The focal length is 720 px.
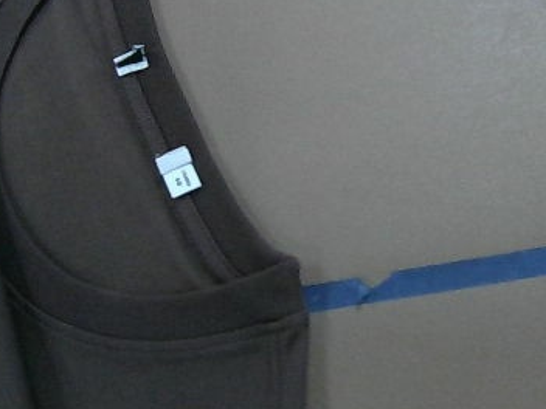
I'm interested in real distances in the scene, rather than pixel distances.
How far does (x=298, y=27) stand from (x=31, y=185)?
12.6 centimetres

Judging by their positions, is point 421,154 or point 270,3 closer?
point 421,154

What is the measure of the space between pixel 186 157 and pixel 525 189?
0.130m

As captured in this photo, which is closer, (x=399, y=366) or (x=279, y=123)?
(x=399, y=366)

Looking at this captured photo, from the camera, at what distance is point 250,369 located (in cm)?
26.2

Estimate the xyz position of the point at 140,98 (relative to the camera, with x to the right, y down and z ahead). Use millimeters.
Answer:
(-54, -44, 298)

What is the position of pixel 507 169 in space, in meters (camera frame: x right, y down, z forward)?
(0.087, -0.013, 0.260)

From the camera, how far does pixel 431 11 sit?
11.11 inches

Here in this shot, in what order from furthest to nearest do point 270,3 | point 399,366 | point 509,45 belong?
point 270,3 > point 509,45 > point 399,366

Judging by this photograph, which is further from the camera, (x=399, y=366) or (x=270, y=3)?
(x=270, y=3)

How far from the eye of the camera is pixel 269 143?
0.283 m

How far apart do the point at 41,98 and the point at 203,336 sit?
0.412ft

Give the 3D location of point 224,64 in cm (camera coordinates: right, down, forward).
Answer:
(-2.0, -5.8, 29.5)

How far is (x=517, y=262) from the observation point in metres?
0.251

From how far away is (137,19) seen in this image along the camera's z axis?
1.014 feet

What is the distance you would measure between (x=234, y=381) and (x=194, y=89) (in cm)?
11.7

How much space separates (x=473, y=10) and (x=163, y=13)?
0.428 feet

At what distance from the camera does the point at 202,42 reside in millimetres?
300

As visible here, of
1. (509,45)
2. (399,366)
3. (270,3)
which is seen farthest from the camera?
(270,3)

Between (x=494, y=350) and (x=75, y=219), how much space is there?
16.7 centimetres

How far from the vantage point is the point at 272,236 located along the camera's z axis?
27.4 cm

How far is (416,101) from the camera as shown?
0.899 ft

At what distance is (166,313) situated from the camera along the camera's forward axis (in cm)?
27.2
